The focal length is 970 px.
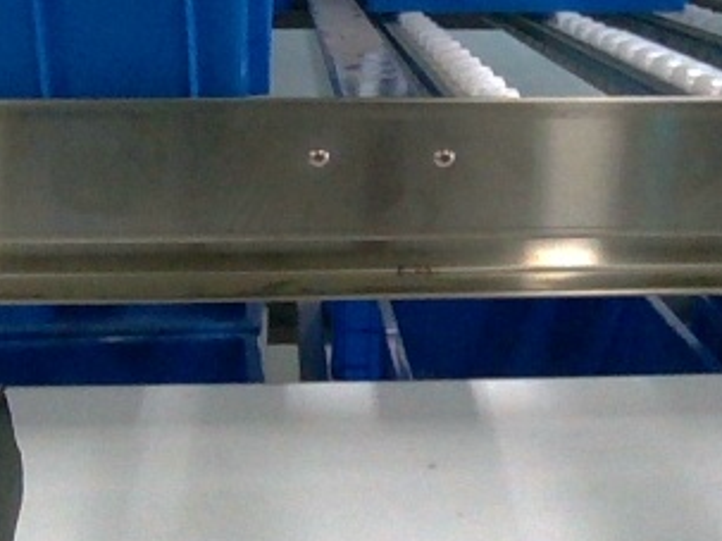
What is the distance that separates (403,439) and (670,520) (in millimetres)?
130

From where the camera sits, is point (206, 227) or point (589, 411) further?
point (589, 411)

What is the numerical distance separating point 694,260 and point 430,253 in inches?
5.04

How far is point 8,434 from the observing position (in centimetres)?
9.7

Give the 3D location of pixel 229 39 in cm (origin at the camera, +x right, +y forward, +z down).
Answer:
(-5.7, 41.1, -10.1)

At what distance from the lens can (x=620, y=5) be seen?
3.033ft

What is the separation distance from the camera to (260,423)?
1.625 feet

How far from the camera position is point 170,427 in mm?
489

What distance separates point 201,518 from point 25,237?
150mm

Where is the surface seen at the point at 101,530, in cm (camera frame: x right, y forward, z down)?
(-11.7, 42.9, 11.6)

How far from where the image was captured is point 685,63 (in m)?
0.655

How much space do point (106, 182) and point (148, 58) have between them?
57 millimetres

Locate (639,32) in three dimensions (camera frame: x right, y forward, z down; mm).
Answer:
(273, 948, -235)

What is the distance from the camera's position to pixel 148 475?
0.459 m

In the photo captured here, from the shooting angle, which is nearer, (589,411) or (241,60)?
(241,60)

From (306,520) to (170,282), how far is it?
126mm

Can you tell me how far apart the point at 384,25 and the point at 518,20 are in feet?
0.435

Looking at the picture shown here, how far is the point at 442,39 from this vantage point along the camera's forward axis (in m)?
0.756

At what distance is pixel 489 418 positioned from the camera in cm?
50.5

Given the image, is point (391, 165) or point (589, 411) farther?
point (589, 411)

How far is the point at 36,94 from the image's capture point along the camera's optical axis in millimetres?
412
